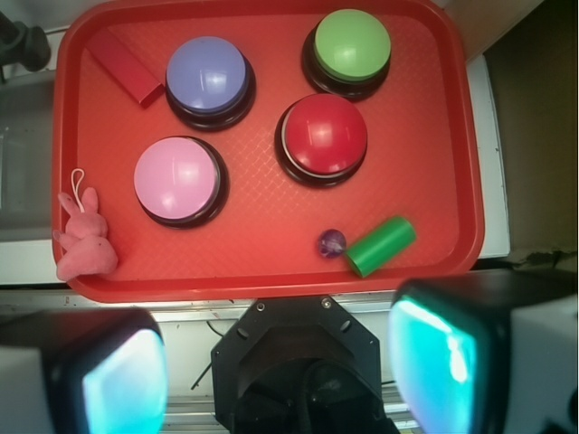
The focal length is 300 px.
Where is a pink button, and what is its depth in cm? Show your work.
Pixel: (177, 177)
Edges: (146, 149), (204, 207)
Apparent size = sqrt((204 - 146)^2 + (207 - 149)^2) = 82 px
Actual size ≈ 7.2 cm
Distance = focal length * actual size / apparent size = 300 * 7.2 / 82 = 26.3 cm
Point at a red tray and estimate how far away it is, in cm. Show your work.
Pixel: (271, 287)
Edges: (53, 153), (475, 141)
Apparent size = sqrt((475 - 53)^2 + (153 - 141)^2) = 422 px
Actual size ≈ 40.9 cm
Distance = focal length * actual size / apparent size = 300 * 40.9 / 422 = 29.1 cm
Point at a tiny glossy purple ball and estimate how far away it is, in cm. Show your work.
Pixel: (331, 242)
Edges: (317, 243), (346, 243)
Apparent size = 346 - 317 = 29 px
Actual size ≈ 2.5 cm
Distance = focal length * actual size / apparent size = 300 * 2.5 / 29 = 25.9 cm
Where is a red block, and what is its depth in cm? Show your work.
Pixel: (126, 68)
Edges: (114, 78), (136, 58)
Apparent size = sqrt((136 - 114)^2 + (78 - 58)^2) = 30 px
Actual size ≈ 2.9 cm
Distance = focal length * actual size / apparent size = 300 * 2.9 / 30 = 29.0 cm
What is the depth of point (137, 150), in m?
0.287
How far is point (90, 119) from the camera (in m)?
0.288
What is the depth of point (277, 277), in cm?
28.2
